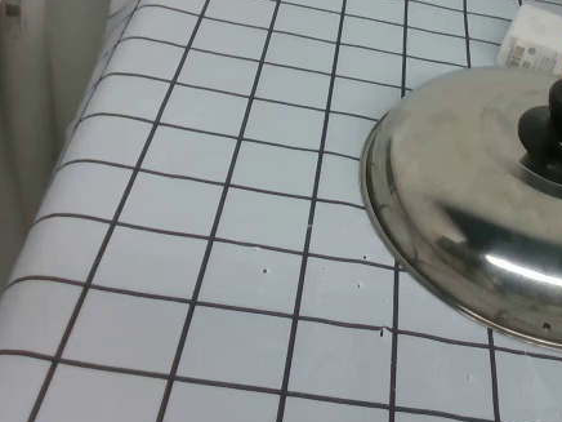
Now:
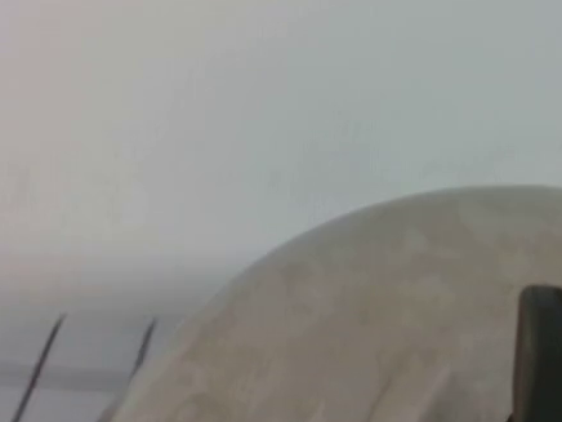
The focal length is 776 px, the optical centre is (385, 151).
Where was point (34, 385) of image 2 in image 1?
out of view
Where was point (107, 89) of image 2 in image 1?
out of view
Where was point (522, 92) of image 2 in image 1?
out of view
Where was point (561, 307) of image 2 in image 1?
on the gripper
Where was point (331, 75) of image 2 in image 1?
out of view
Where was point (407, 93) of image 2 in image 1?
out of view
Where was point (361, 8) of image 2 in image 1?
out of view
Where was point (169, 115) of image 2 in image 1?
out of view
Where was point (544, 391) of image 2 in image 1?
on the gripper
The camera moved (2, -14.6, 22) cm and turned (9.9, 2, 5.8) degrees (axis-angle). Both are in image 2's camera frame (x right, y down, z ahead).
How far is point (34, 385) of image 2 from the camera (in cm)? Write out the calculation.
Match in image 1: out of view, so can't triangulate
Estimated depth ~ 43.6 cm
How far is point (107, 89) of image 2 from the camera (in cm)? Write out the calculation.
Match in image 1: out of view, so can't triangulate
Estimated depth ~ 42.9 cm
